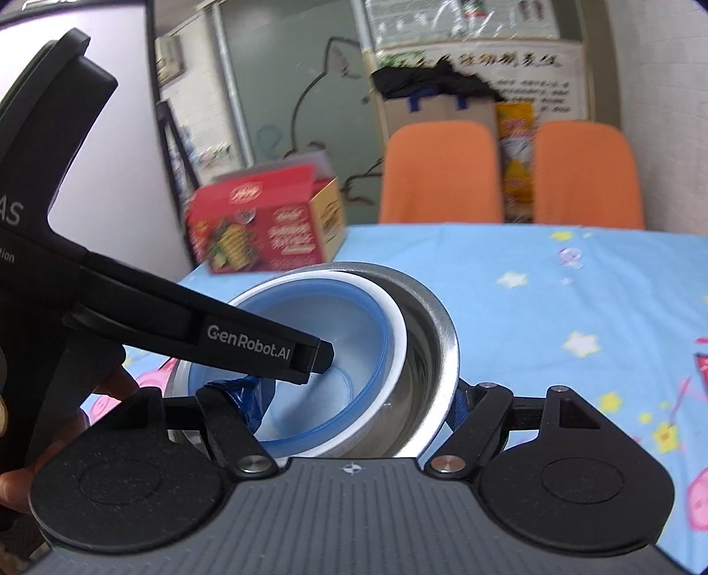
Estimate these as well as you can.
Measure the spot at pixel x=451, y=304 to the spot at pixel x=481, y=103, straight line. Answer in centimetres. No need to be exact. Straight line: 100 centimetres.
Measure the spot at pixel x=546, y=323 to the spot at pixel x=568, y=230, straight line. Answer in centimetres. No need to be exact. Straight line: 25 centimetres.
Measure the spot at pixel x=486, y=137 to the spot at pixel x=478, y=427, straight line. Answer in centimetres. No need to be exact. Straight line: 93 centimetres.
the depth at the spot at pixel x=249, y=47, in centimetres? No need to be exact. Maybe 132 centimetres.
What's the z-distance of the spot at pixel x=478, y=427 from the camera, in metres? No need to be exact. 0.07 metres, roughly.
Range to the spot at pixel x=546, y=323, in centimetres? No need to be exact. The depth is 29 centimetres.
